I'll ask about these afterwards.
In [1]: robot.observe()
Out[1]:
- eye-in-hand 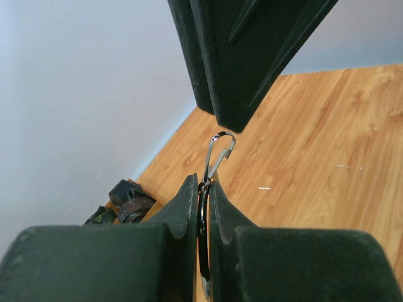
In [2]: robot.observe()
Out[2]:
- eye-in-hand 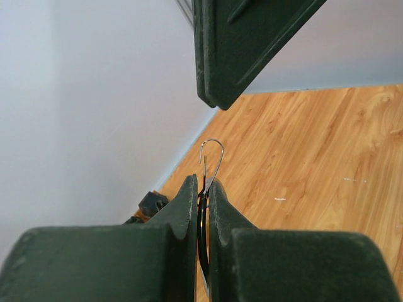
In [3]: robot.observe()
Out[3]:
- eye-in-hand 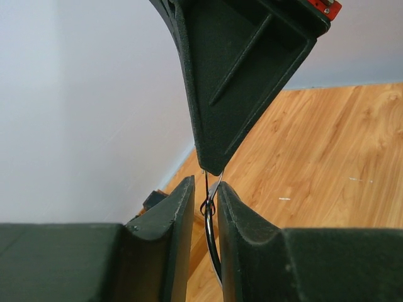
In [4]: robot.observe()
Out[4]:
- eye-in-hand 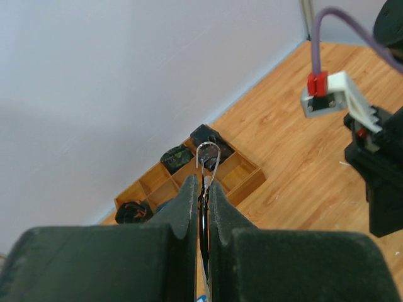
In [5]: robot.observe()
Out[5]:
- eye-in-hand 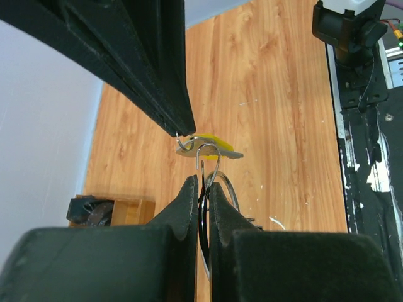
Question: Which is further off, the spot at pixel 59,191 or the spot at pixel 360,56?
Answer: spot at pixel 59,191

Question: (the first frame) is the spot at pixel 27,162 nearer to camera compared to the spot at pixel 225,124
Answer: no

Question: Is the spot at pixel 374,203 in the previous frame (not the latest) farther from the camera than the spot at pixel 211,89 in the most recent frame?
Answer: no

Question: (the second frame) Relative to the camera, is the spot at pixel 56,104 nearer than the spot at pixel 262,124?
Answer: yes

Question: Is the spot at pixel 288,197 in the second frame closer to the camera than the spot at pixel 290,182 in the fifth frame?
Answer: no

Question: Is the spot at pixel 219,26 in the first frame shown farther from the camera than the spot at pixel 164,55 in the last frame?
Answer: no

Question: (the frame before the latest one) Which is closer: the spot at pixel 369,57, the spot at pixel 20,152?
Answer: spot at pixel 20,152

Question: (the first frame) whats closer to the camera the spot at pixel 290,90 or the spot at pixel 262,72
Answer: spot at pixel 262,72

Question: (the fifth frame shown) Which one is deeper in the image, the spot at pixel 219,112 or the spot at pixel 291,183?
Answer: spot at pixel 219,112

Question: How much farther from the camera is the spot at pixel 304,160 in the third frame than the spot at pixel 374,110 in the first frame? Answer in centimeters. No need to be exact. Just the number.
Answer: 11

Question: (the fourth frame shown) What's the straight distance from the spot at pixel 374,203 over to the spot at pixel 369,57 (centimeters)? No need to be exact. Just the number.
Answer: 60

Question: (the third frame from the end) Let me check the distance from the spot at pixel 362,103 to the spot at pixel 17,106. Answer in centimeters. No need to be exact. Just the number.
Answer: 83

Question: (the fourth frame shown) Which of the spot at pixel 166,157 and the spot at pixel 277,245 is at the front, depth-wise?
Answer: spot at pixel 277,245

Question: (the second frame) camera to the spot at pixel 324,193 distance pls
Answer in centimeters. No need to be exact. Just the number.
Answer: 51

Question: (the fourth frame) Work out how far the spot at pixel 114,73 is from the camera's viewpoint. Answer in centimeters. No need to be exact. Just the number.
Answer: 62

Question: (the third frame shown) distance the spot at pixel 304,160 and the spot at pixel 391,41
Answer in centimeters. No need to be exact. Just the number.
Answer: 35

